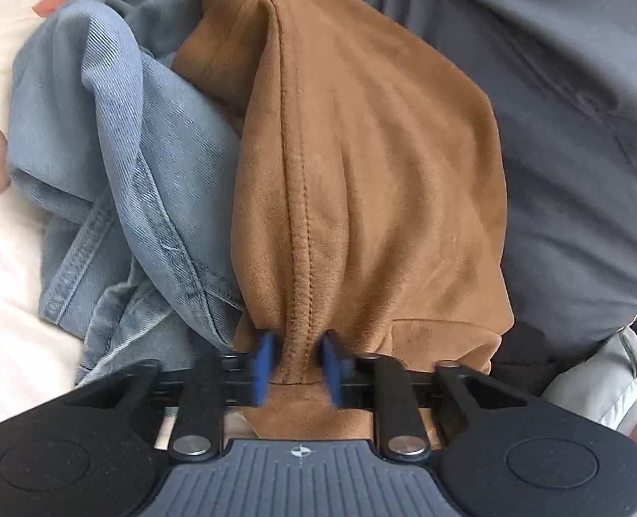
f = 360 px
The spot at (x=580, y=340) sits 305 mm from the camera.
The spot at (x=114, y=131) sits 144 mm from the camera.
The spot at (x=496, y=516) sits 39 mm from the camera.
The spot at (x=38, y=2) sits 211 mm from the camera.
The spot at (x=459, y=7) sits 257 mm from the camera.
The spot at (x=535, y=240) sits 300 mm from the camera.
